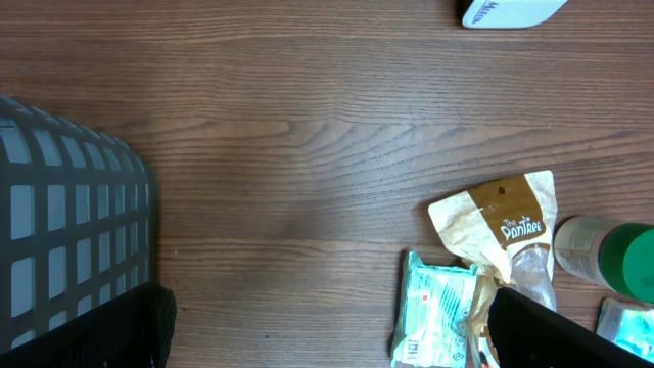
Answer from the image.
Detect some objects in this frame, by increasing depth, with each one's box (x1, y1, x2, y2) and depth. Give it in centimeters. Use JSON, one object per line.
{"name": "gray plastic basket", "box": [0, 96, 155, 354], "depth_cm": 19.5}
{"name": "bottle with green cap", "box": [554, 216, 654, 303], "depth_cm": 28.2}
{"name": "brown and white snack bag", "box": [428, 171, 558, 367], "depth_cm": 30.4}
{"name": "light blue plastic packet", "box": [597, 298, 654, 363], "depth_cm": 33.2}
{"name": "light blue plastic packet", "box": [391, 251, 477, 367], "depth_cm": 33.2}

